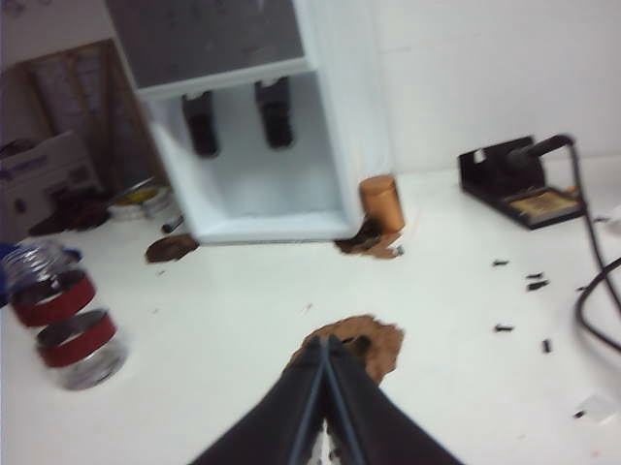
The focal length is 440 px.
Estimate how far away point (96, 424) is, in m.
0.346
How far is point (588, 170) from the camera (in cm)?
60.1
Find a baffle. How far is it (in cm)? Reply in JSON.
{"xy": [275, 111], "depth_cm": 50.0}
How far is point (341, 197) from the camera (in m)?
0.535
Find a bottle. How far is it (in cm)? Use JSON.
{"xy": [63, 315], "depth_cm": 36.3}
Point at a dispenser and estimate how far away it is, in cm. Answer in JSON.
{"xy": [244, 198], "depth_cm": 63.4}
